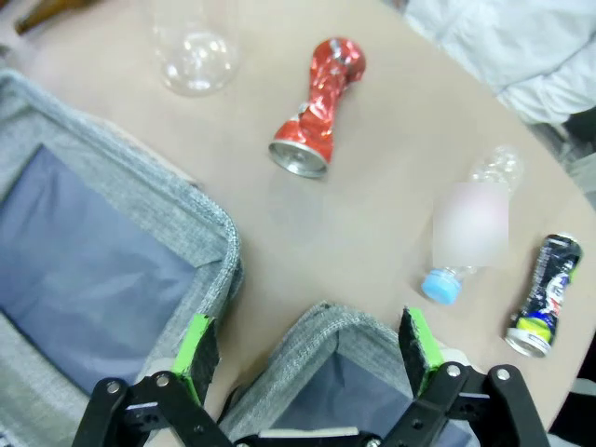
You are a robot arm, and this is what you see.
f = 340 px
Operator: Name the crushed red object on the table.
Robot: A crushed soda can
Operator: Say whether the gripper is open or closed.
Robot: The gripper is open.
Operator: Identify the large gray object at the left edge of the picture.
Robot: A fabric storage bin
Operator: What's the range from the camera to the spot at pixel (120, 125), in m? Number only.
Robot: 0.286
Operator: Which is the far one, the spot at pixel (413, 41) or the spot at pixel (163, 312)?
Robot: spot at pixel (413, 41)
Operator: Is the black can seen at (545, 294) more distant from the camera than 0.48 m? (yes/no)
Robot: No
